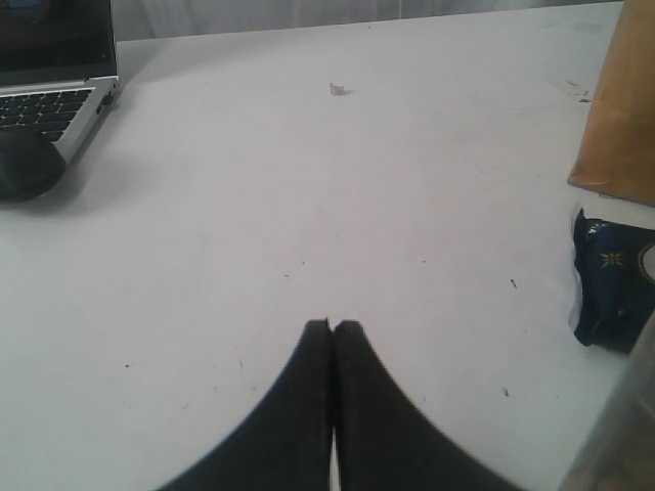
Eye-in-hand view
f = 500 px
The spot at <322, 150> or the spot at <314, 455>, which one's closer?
The spot at <314, 455>

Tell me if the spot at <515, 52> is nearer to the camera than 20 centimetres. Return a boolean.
False

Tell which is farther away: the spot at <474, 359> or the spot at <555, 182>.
The spot at <555, 182>

